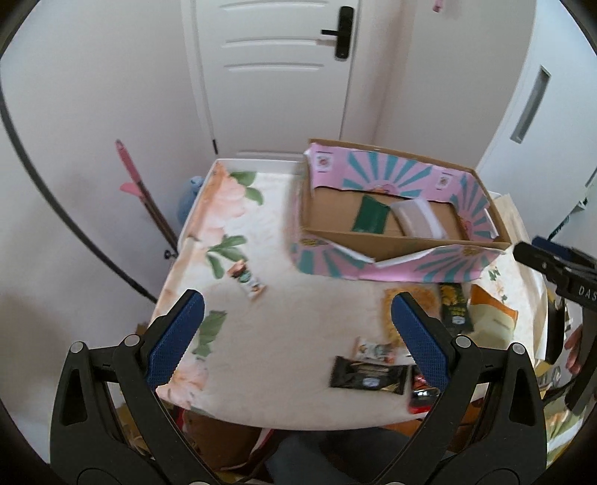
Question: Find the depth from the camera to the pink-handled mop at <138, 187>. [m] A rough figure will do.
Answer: That's 0.44 metres.

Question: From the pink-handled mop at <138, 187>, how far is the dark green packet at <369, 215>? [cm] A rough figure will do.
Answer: It's about 50 centimetres.

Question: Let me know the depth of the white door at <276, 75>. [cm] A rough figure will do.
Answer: About 93 centimetres.

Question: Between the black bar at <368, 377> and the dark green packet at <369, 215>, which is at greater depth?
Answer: The dark green packet is the farther one.

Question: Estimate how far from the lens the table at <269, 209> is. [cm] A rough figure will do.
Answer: Depth: 38 centimetres.

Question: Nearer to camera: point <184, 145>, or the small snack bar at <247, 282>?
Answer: The small snack bar at <247, 282> sits closer.

